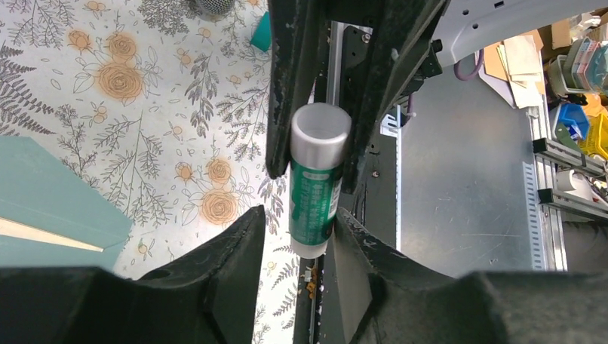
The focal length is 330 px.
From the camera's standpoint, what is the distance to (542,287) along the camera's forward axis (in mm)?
32

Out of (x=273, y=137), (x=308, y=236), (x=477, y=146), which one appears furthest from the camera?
(x=477, y=146)

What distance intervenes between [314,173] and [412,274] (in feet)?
0.14

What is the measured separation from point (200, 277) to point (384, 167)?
0.44 meters

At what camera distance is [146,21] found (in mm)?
372

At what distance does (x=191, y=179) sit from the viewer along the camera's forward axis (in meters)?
0.36

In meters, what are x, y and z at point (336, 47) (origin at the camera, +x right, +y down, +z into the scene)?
(0.050, -0.191, 0.497)

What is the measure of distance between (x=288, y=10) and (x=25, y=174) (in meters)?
0.32

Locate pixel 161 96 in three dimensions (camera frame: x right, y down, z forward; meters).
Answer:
(-0.161, -0.086, 0.363)

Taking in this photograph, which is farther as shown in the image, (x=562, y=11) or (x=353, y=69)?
(x=353, y=69)

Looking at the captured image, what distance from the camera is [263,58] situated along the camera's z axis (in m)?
0.43

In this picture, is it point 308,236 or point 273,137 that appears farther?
point 308,236

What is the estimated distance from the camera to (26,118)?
11.84 inches

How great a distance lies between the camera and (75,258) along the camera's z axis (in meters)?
0.29

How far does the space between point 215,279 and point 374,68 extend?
0.07 meters

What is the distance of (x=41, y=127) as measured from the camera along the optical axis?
0.30 metres

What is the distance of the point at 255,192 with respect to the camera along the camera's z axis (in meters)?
0.39

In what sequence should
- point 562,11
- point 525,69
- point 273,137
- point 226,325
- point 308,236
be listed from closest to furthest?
point 226,325 < point 273,137 < point 308,236 < point 562,11 < point 525,69

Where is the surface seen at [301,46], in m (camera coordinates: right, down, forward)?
(-0.001, -0.037, 0.097)

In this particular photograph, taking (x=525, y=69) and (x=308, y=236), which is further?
(x=525, y=69)

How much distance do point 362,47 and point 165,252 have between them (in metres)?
0.40

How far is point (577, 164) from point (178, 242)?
34.00 inches

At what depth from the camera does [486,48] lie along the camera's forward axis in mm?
685
